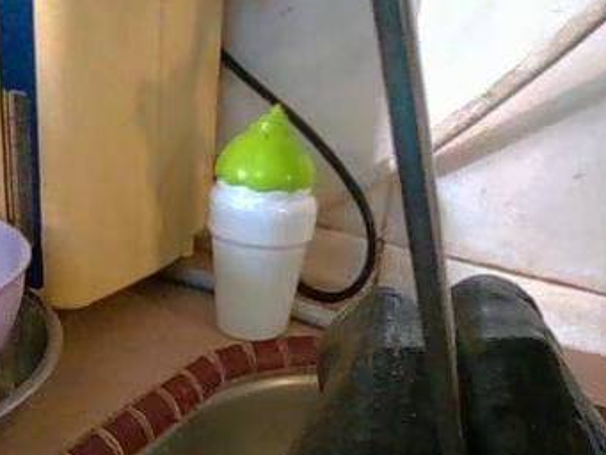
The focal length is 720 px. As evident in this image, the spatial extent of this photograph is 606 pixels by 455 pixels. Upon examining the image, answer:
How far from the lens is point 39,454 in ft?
0.895

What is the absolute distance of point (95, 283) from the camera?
0.349 meters

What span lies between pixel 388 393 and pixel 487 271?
36.7 centimetres

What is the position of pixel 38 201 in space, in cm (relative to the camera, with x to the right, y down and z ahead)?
(-11.4, -1.1, 32.3)

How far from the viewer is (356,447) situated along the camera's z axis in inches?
2.37

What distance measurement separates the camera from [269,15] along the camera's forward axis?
436 millimetres

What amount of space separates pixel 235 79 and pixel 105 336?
0.580 feet

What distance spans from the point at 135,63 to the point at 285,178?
8.7cm

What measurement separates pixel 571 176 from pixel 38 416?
29.2 cm

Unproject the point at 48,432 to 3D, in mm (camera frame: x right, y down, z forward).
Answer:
(-99, 80, 285)

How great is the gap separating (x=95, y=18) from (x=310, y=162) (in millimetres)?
116

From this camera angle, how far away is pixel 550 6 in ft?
1.224

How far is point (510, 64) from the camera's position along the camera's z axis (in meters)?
0.388

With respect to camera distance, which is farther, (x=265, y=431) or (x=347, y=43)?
(x=347, y=43)

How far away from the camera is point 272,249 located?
354mm

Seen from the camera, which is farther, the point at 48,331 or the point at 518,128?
the point at 518,128

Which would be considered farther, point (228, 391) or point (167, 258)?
point (167, 258)

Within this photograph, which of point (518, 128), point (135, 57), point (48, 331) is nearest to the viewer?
point (48, 331)

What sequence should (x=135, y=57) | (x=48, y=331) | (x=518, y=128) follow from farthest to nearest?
(x=518, y=128)
(x=135, y=57)
(x=48, y=331)

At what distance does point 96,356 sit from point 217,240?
0.258 feet

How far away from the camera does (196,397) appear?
33.4 cm

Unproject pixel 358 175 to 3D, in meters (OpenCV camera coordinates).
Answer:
(0.034, -0.032, 0.435)

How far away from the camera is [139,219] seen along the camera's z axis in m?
0.371
